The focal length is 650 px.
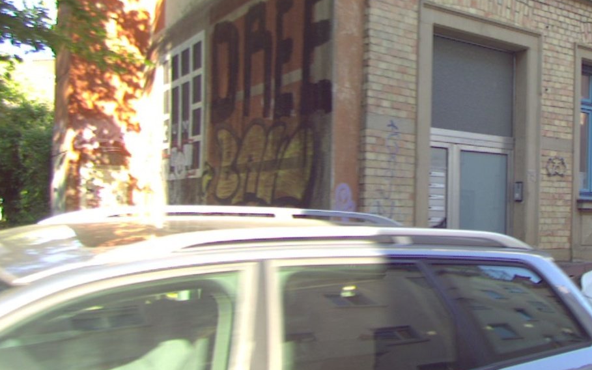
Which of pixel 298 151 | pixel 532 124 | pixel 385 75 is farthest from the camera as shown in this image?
pixel 532 124

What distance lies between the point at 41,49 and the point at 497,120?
16.8 ft

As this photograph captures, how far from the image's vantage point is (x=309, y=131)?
6898 millimetres

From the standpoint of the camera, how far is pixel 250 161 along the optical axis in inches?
327

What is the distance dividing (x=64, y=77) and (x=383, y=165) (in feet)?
26.8

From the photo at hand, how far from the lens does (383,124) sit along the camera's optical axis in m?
6.56

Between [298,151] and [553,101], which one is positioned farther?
[553,101]

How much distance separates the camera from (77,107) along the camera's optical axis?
12159mm

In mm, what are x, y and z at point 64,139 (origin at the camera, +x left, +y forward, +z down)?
(4166, 12537, -799)

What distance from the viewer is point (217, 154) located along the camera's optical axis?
9284 mm

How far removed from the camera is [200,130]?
9.95m

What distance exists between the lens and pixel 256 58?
26.8 feet

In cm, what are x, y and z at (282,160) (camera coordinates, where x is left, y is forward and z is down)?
(13, 748, -27)

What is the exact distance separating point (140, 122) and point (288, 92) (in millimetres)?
5899

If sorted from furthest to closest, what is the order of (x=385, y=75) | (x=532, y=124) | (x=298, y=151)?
(x=532, y=124)
(x=298, y=151)
(x=385, y=75)

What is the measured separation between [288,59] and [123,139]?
5.96 m

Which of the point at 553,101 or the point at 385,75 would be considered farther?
the point at 553,101

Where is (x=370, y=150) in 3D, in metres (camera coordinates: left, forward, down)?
(-0.76, 6.47, -0.33)

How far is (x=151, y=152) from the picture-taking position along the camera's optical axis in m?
12.2

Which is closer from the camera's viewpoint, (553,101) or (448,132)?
(448,132)

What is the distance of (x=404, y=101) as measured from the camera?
21.9 ft

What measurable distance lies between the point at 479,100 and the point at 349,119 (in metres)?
2.64

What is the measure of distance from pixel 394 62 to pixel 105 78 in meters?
7.28
